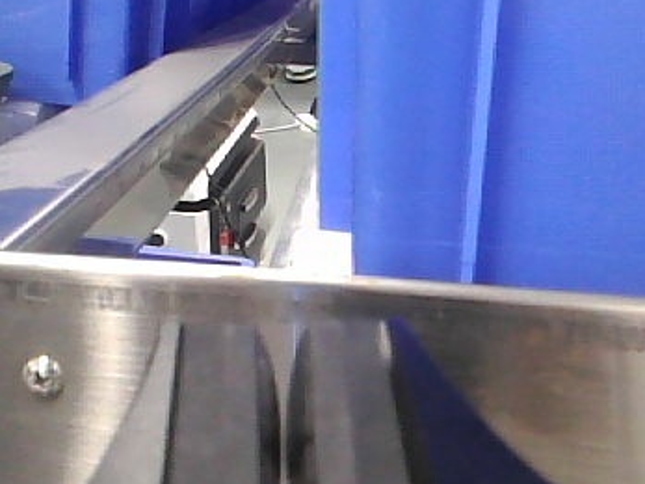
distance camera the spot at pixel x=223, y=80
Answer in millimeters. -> 483 millimeters
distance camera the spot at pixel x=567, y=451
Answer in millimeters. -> 203 millimeters
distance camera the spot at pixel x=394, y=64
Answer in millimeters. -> 212 millimeters
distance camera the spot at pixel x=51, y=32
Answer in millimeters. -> 451 millimeters
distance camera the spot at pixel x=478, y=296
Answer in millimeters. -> 196 millimeters
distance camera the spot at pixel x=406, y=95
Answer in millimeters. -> 214 millimeters
